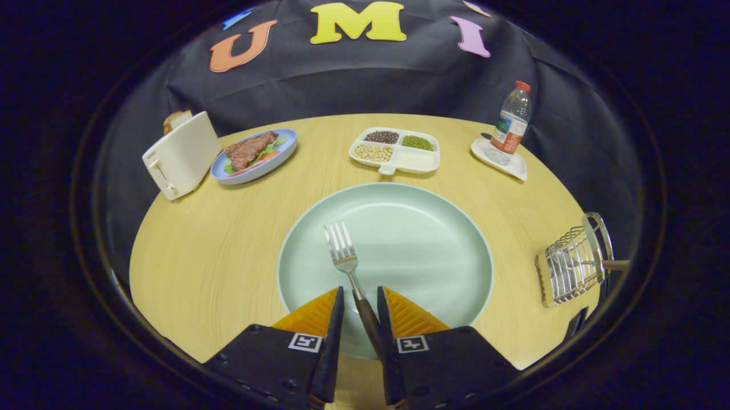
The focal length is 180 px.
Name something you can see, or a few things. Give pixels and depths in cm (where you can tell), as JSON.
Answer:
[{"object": "wire cutlery holder", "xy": [573, 263]}, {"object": "pale green plate", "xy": [433, 239], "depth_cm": 19.5}, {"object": "fork", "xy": [344, 251], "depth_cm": 18.5}, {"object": "brown handle", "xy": [619, 265]}, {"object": "water bottle", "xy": [511, 123]}, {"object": "round wooden table", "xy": [217, 251], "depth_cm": 18.1}]

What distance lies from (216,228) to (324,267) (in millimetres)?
198

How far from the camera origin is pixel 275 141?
348 mm

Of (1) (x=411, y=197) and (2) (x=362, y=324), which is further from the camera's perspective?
(1) (x=411, y=197)

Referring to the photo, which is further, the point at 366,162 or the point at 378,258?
the point at 366,162

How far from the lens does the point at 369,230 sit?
0.20m

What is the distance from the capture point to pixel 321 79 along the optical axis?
48.2cm

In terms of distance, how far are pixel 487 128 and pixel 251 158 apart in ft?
2.42

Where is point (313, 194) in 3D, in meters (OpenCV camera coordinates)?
(-0.081, -0.026, 0.257)

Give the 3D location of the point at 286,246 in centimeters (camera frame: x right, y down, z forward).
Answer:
(-8.2, 4.1, 16.3)

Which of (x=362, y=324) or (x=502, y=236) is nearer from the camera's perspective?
(x=362, y=324)

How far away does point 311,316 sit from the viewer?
9.3 cm

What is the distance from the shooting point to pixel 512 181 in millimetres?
292

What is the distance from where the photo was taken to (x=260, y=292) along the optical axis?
15.3 cm

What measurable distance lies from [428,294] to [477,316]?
5.7 cm

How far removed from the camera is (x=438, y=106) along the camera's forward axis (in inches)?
24.20

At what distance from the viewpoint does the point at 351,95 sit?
55.6cm

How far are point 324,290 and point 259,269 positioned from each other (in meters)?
0.09
